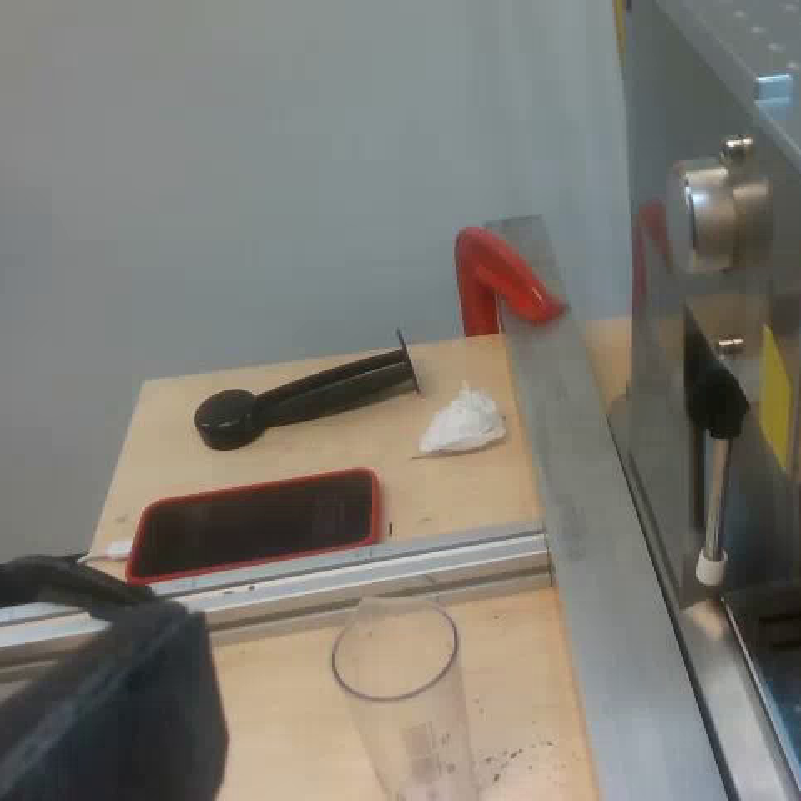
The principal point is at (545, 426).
Write the position of the white tissue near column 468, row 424 relative to the camera as x, y, z, in centimetres, using the axes x right, y down, z forward.

(-5.2, -0.1, 66.9)

The camera defines the axes x right, y down, z forward. What's the position of the metal bar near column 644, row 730 relative to it in centimetres?

(4.3, 13.2, 44.1)

